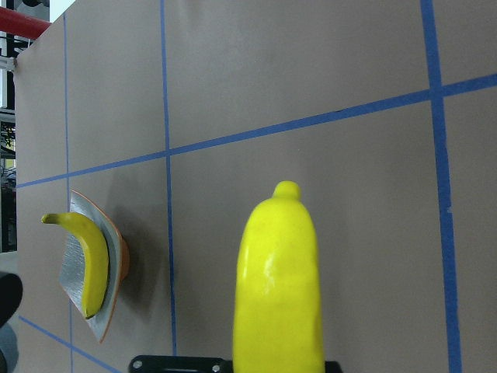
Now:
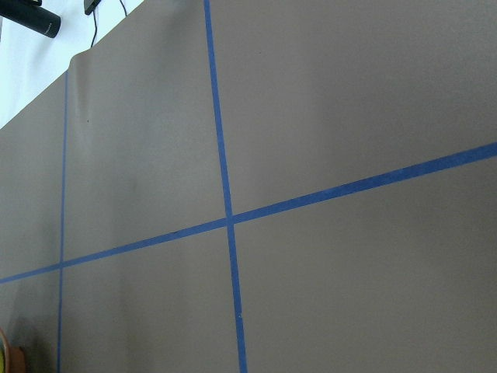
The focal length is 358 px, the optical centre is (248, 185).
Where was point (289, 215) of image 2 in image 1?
out of view
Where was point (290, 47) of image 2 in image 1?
out of view
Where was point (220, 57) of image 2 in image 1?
out of view
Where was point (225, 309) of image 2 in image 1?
[421, 202]
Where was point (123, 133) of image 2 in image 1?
out of view
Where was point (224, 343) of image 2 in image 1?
[417, 240]
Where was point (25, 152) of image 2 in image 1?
[107, 28]
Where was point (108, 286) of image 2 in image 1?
[235, 175]
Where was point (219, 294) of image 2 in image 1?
[411, 185]
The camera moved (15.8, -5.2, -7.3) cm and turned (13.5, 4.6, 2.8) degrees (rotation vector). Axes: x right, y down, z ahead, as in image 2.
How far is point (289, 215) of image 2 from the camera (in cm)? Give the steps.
In image 1: out of view, so can't triangulate
Estimated depth: about 36.4 cm
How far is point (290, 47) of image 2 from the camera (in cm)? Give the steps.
In image 1: out of view, so can't triangulate
Estimated depth: about 39.3 cm
